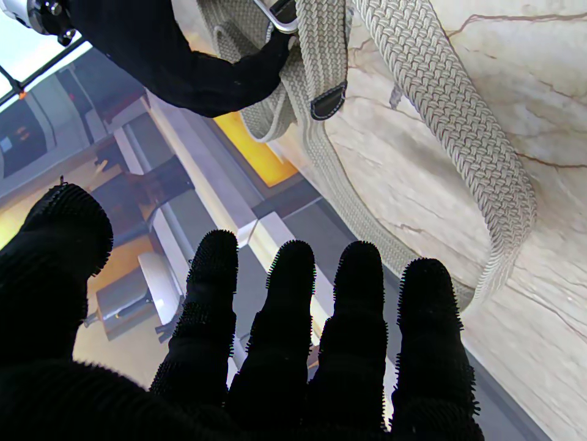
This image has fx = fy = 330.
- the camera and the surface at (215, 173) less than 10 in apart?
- No.
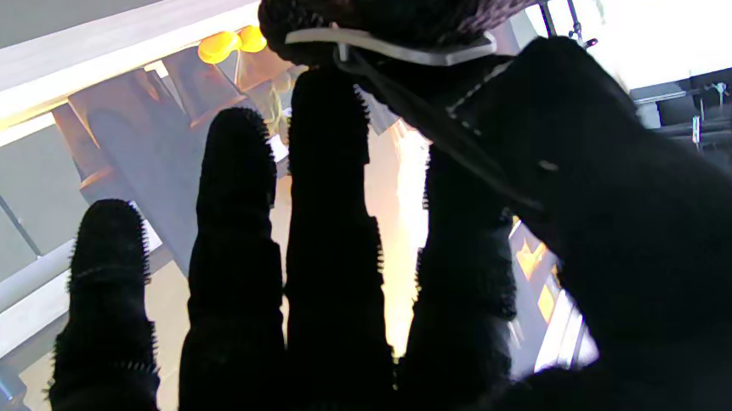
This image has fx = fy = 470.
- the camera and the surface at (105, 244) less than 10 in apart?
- Yes.
